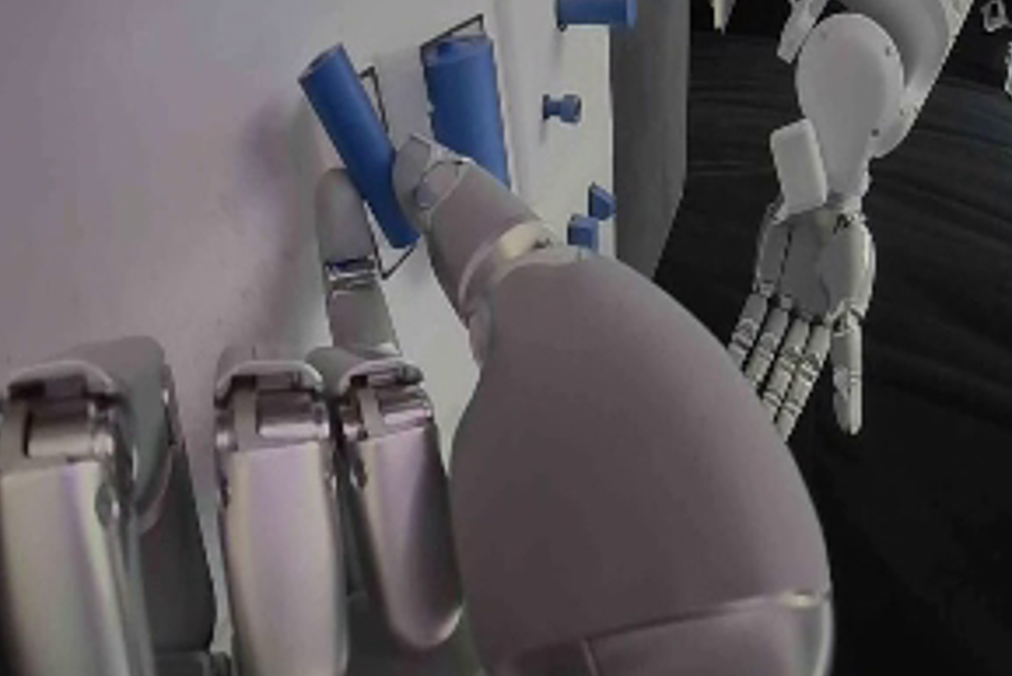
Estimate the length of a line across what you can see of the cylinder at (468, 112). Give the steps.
True span ≈ 2.5 cm
Edge pixels: (431, 117), (500, 108)
Span in pixels = √((500 − 431)² + (117 − 108)²) = 70 px
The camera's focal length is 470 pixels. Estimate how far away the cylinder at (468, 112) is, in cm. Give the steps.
Depth = focal length × true span ÷ span in pixels = 470 × 2.5 ÷ 70 = 16.8 cm
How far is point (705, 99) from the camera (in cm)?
184.7
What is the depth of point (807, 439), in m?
0.790
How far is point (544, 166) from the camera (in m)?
0.266
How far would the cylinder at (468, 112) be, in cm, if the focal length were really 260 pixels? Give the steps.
Depth = focal length × true span ÷ span in pixels = 260 × 2.5 ÷ 70 = 9.3 cm
